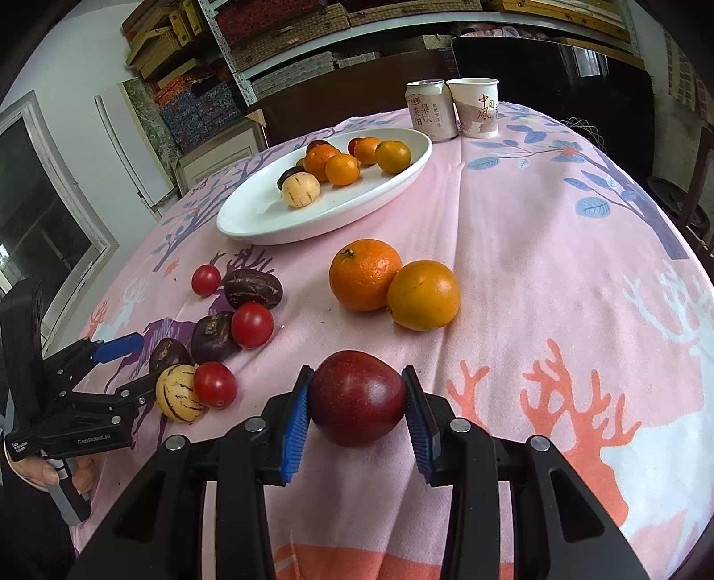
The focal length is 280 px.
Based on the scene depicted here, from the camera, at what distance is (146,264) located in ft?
1.247

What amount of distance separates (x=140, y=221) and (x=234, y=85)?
2.802ft

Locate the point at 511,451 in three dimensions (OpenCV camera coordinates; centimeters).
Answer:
(4.7, 4.5, 6.6)

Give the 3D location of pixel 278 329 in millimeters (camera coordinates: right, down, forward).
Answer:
(-55, 18, 184)

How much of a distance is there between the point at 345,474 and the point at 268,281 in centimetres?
13.1

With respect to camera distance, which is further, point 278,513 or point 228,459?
point 278,513

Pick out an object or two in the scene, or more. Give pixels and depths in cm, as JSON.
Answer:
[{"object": "drink can", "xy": [431, 109], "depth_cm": 28.8}, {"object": "dark red plum", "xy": [357, 395], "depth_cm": 9.5}, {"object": "paper cup", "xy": [478, 107], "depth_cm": 26.2}]

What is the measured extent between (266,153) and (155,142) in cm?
124.2

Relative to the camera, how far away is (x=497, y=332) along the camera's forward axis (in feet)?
0.432

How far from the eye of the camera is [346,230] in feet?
0.771

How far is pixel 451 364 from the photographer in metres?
0.129

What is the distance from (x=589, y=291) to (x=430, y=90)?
0.310 meters

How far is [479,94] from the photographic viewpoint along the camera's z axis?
245 millimetres

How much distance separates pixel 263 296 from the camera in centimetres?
18.0

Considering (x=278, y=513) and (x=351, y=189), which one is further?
(x=351, y=189)

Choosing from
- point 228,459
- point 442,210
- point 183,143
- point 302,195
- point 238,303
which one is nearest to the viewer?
point 228,459

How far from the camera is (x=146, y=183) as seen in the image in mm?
1057

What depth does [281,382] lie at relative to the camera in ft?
0.513
